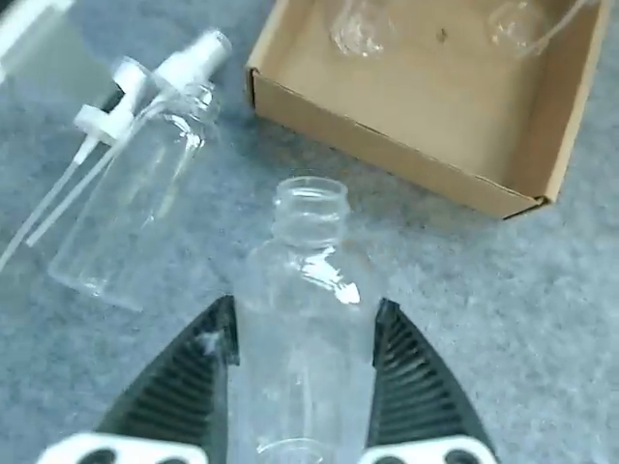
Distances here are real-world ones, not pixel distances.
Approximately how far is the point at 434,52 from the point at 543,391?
0.20 m

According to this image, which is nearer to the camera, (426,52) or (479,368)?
(479,368)

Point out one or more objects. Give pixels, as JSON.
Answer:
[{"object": "open bottle", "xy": [310, 261]}]

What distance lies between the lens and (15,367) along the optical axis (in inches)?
7.84

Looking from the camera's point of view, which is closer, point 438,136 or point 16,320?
point 16,320

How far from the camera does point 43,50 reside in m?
0.14

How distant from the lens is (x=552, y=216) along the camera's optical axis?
24.3 cm

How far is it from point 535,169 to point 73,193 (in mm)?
231

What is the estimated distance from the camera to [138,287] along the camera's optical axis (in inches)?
8.34

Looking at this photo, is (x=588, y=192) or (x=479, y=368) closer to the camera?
(x=479, y=368)

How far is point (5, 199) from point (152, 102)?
0.09m

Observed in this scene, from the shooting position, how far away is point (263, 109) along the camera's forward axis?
225mm

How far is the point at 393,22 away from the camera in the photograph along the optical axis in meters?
0.26

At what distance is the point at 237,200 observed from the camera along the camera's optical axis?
0.740 ft

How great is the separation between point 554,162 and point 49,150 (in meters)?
0.25

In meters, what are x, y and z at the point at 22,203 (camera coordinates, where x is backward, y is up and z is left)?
(-0.214, 0.014, 0.146)

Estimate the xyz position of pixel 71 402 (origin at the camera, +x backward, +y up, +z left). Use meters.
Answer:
(-0.199, -0.077, 0.114)

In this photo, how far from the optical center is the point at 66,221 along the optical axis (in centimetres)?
21.5
